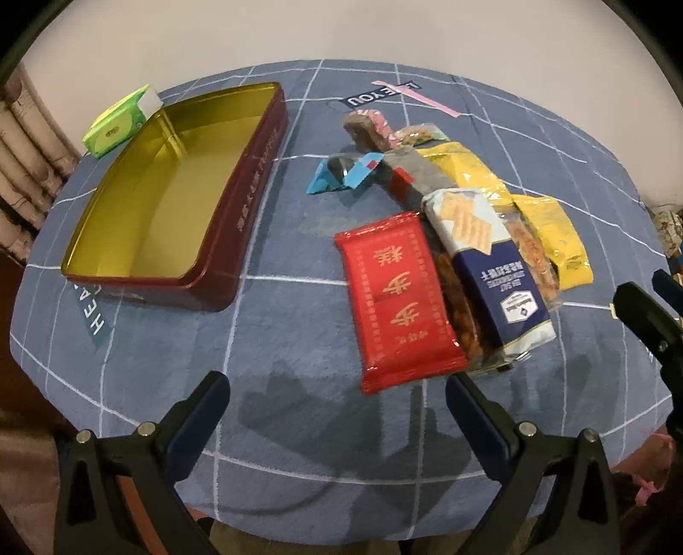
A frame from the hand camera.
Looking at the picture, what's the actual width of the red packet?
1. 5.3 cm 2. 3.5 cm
1
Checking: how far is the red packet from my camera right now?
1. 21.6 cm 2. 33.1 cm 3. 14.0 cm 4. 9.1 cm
3
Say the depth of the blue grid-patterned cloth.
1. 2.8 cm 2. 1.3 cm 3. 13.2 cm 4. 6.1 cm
3
